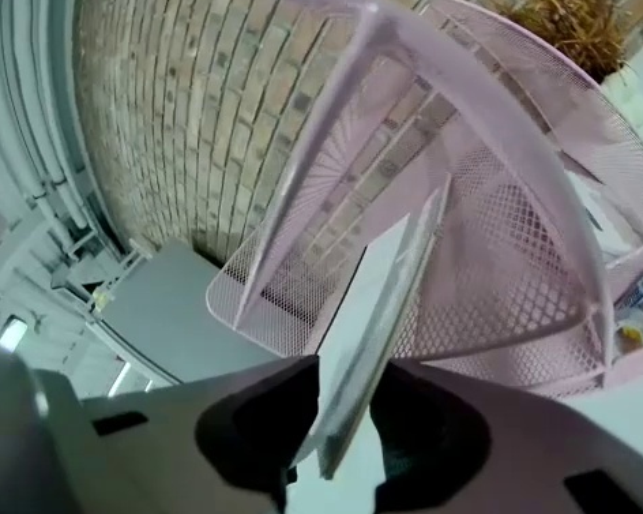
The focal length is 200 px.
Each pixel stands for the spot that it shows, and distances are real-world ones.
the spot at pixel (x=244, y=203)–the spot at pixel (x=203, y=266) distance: 42.1 centimeters.
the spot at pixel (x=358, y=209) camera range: 50.6 centimeters.
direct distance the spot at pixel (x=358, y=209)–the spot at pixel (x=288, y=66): 36.0 centimeters.
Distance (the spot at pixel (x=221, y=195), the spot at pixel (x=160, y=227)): 68.9 centimeters.
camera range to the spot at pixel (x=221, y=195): 66.5 centimeters.
